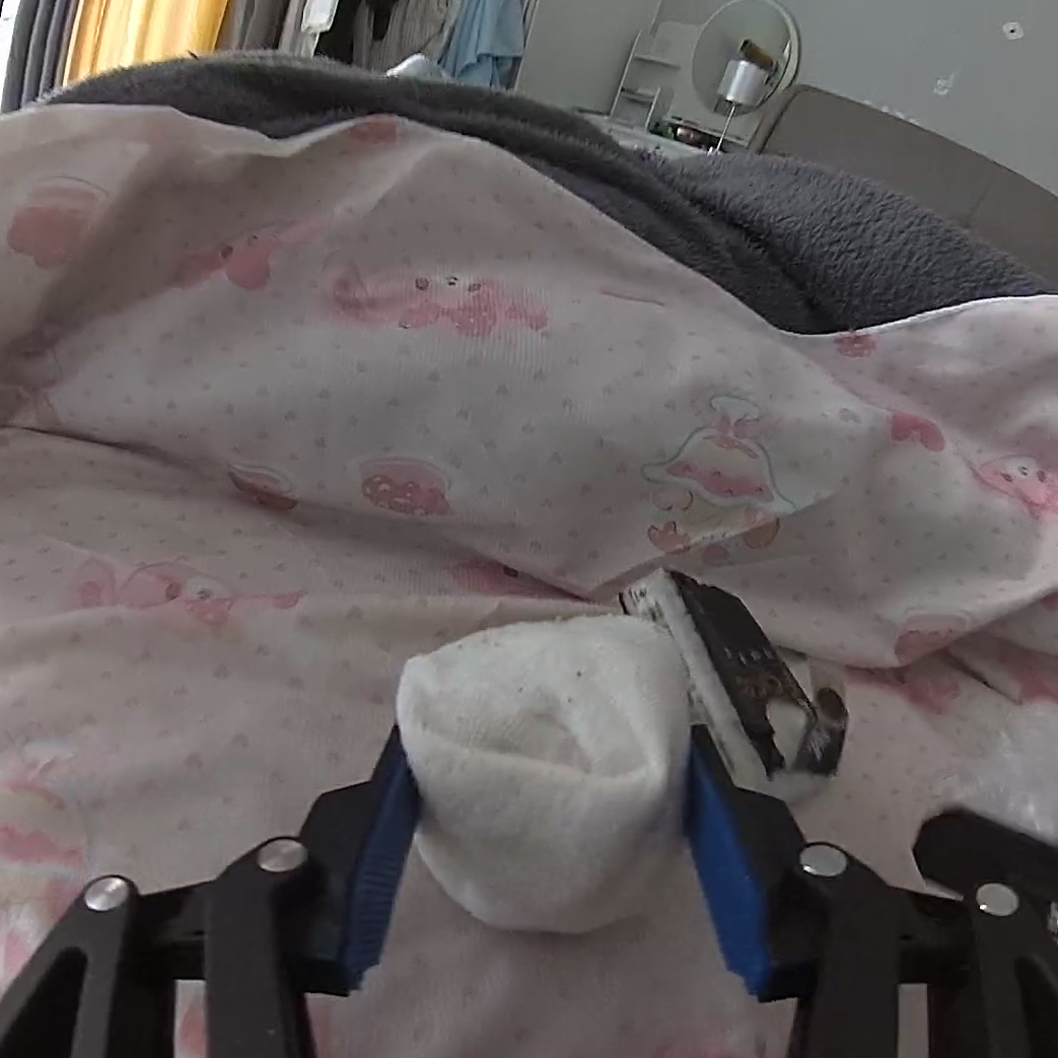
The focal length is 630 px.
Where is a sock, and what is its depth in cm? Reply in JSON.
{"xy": [543, 771], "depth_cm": 10.3}
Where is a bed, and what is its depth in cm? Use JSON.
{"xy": [451, 1043], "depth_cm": 9.4}
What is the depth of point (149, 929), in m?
0.063
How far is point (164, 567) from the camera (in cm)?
16.8
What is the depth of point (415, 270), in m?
0.201
